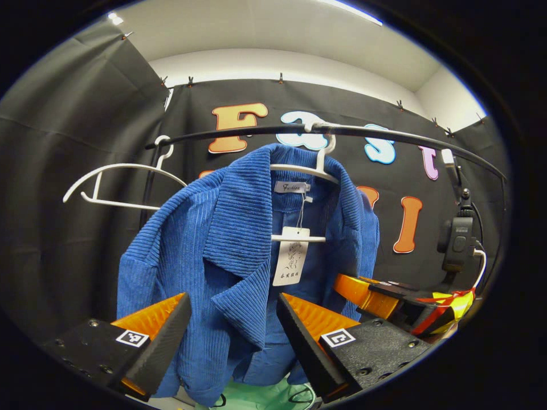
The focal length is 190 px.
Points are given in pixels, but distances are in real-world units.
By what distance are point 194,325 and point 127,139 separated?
0.85m

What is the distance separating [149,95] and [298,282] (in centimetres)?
112.1

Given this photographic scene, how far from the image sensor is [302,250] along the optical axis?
233 millimetres

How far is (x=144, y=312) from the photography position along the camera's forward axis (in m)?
0.08

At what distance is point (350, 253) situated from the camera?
0.22 m

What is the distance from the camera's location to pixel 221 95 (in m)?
0.80

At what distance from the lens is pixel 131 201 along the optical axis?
63.1cm

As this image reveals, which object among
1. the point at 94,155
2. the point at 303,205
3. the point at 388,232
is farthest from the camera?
the point at 388,232

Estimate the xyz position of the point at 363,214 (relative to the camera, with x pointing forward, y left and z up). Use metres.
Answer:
(0.250, -0.136, -0.015)

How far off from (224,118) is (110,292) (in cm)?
106.0

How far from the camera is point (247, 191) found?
159mm

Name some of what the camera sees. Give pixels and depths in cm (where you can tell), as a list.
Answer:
- black rail (272,131): 25.9 cm
- blue corduroy jacket (220,238): 14.9 cm
- pale green hamper (266,397)
- empty white hanger (118,182)

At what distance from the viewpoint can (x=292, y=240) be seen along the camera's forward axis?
21.2 centimetres

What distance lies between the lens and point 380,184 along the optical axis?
0.71 meters

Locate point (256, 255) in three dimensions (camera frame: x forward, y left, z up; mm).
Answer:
(157, 14, -52)

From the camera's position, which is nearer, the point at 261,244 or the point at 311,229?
the point at 261,244

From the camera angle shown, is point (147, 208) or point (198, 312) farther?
point (147, 208)

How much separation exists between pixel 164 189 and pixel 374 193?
0.96 metres
